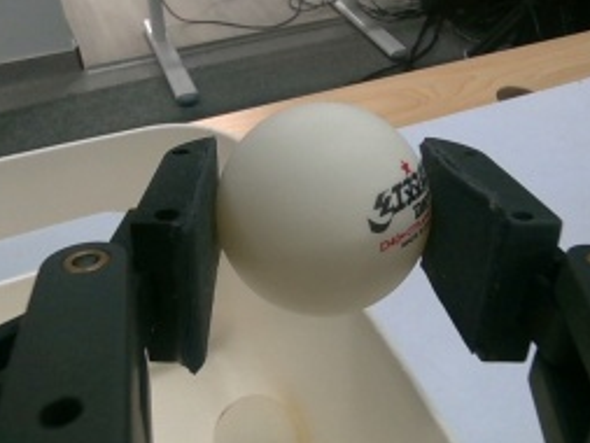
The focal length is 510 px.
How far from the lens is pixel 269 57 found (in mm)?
1884

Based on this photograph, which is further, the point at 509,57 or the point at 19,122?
the point at 19,122

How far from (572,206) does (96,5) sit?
84.91 inches

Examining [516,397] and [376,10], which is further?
[376,10]

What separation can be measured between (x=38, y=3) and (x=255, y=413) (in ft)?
5.709

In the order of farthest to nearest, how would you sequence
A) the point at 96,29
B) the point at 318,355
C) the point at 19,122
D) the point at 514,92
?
the point at 96,29 > the point at 19,122 > the point at 514,92 > the point at 318,355

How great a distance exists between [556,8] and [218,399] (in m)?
1.691

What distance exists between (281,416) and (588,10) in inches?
65.81

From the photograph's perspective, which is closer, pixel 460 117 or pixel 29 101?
pixel 460 117

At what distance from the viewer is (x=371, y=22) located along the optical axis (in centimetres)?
206.7

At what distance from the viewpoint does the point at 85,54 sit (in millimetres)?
1814

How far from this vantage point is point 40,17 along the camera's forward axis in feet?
5.285

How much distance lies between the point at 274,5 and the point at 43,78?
1004 mm

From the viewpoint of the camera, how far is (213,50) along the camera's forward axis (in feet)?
6.206

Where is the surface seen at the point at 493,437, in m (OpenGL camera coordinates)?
(0.106, -0.115, -0.270)

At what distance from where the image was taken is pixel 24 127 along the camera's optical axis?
1512mm

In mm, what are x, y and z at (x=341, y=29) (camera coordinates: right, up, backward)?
(189, 787, -2074)

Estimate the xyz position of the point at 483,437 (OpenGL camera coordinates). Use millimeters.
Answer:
(101, -115, -269)

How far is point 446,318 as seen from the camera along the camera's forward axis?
319mm

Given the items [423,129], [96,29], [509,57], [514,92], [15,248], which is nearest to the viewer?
[15,248]

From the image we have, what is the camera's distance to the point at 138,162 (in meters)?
0.204

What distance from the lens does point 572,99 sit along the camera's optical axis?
20.10 inches
